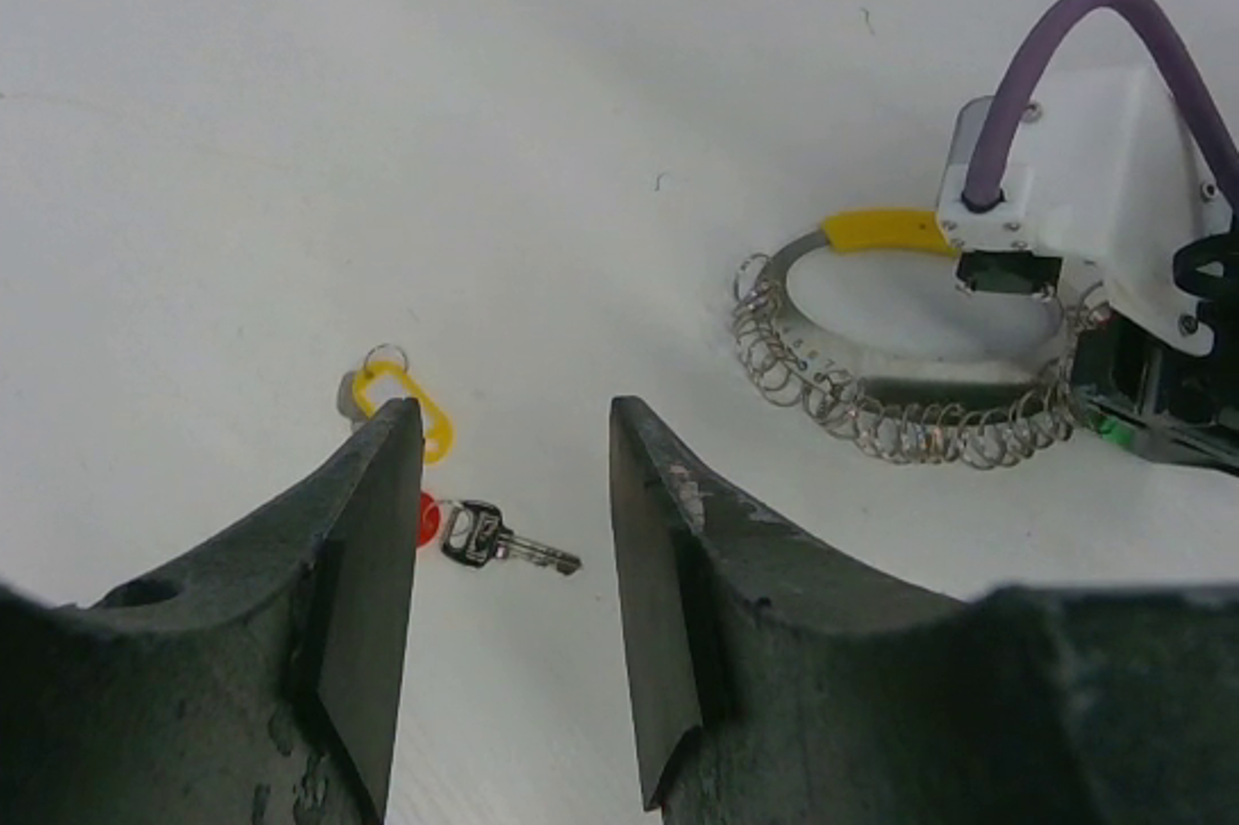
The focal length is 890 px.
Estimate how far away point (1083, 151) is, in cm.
21.2
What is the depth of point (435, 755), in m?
0.30
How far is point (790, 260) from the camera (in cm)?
37.3
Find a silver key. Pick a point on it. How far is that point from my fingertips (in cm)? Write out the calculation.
Where the fingertips would meet: at (511, 415), depth ≈ 14.9 cm
Silver key: at (478, 539), depth ≈ 33.1 cm
Forward = object depth - fingertip depth = 33.1 - 14.9 = 18.2 cm
Right of the fingertips ≈ -1.5 cm
Down from the fingertips ≈ 7.0 cm
Distance = √(forward² + right² + down²) = √(18.2² + (-1.5)² + 7.0²) = 19.6 cm
